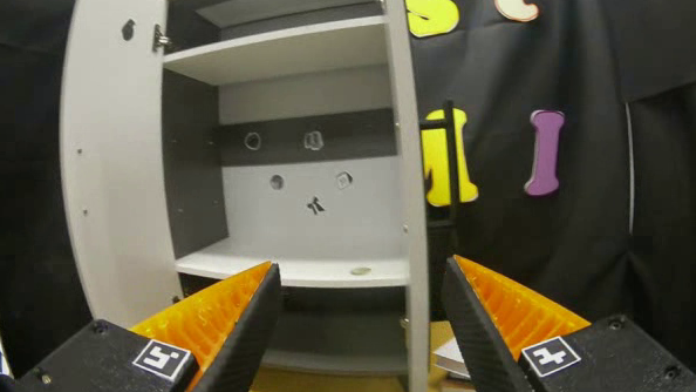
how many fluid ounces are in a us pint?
16 fluid ounces
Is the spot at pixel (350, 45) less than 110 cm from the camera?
Yes.
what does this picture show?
a gripper with two orange fingers points at an open, mostly empty cabinet, with colourful cut-out shapes on the black backdrop beside it.
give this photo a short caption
gripper facing an open white cabinet
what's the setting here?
it's an indoor spot with a white cabinet surrounded by black fabric-like sheeting.
